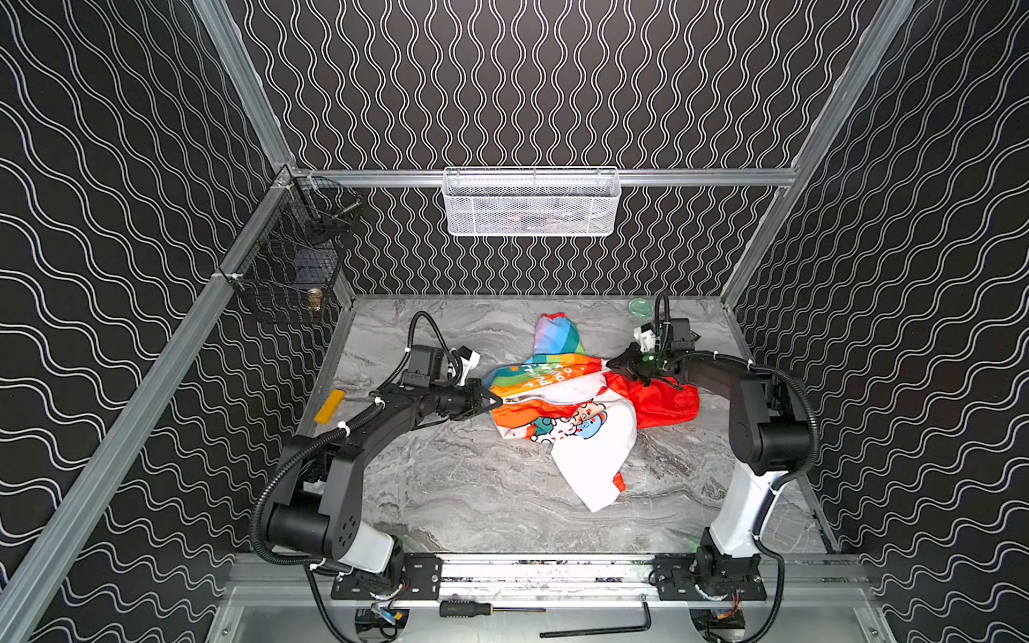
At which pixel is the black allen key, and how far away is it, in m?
(647, 605), 0.724 m
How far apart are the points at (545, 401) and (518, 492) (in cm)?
20.5
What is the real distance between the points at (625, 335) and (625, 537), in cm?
52.7
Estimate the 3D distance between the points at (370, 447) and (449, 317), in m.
0.679
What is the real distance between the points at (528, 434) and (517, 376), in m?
0.138
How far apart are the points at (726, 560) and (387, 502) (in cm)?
64.9
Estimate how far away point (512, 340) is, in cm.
111.9
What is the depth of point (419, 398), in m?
0.661
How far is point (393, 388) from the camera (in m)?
0.678
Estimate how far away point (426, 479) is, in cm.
87.9
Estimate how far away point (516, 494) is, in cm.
86.0
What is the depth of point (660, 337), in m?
0.859
